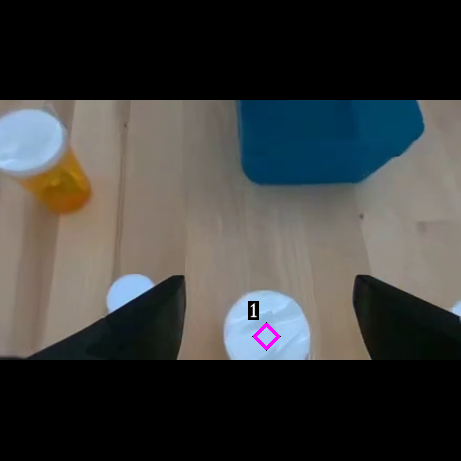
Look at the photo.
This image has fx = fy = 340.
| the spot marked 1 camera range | 0.17 metres |
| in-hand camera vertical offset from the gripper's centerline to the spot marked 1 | down: 0.05 metres |
